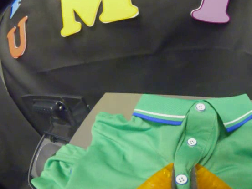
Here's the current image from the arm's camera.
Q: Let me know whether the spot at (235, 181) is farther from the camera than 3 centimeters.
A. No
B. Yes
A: B. Yes
